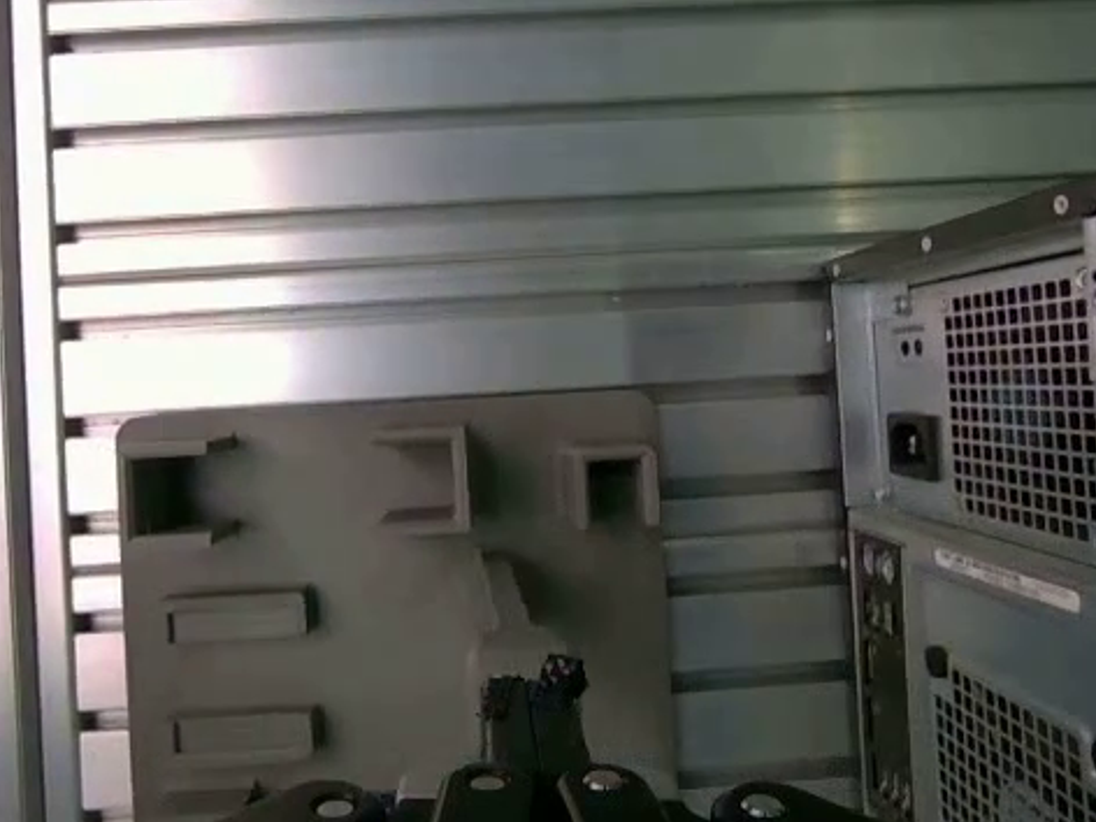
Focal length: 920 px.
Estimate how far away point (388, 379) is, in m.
0.377
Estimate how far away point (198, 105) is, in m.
0.379
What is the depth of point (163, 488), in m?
0.360
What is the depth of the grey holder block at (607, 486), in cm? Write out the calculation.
Physical span ≈ 3.5 cm
Edge pixels: (563, 489), (658, 484)
Span in pixels = √((658 − 563)² + (489 − 484)²) = 95 px
Depth = focal length × physical span / span in pixels = 920 × 3.5 / 95 = 33.9 cm
